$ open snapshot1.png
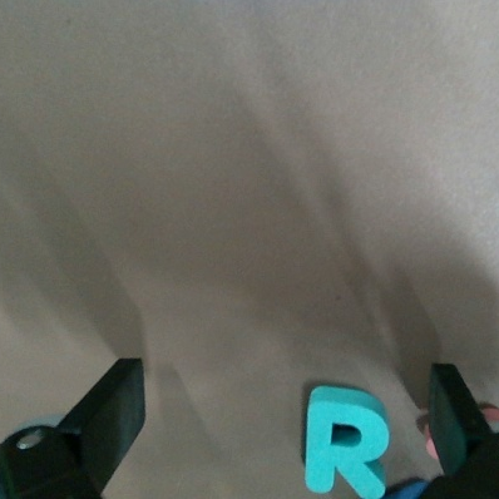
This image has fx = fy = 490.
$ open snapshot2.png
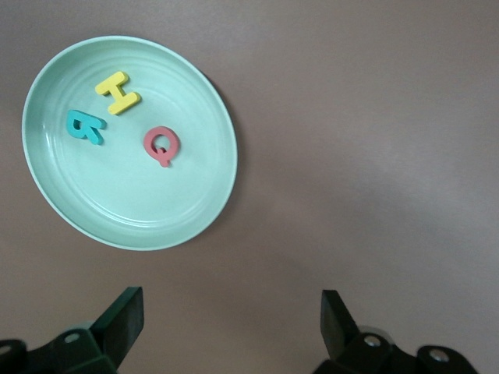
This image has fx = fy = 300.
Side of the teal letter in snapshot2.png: left.
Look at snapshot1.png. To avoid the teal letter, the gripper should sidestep left.
